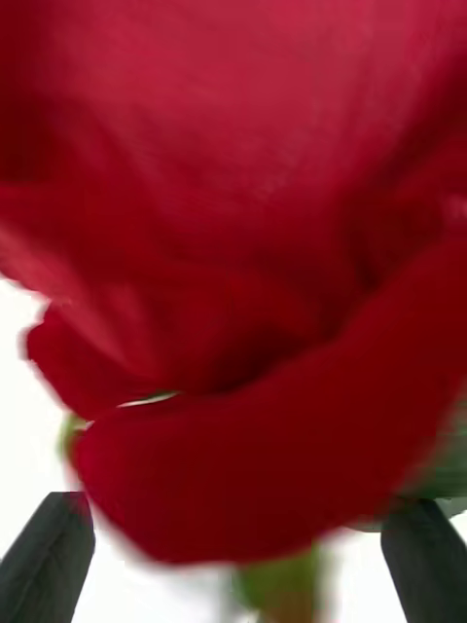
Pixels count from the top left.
Depth estimate for the surface at (351,605), please. (Unit: centimeters) Answer in JSON. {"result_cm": 11.8}
Work out how far the surface at (60,422) is from the camera's viewpoint. (Unit: centimeters) Answer in JSON. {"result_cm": 10.9}
How far into the scene is the surface at (35,400), counting from the camera? (Unit: centimeters) Answer in JSON. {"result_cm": 10.9}
What's the range from the camera to the surface at (51,483)? (Unit: centimeters) Answer in JSON. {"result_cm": 11.8}
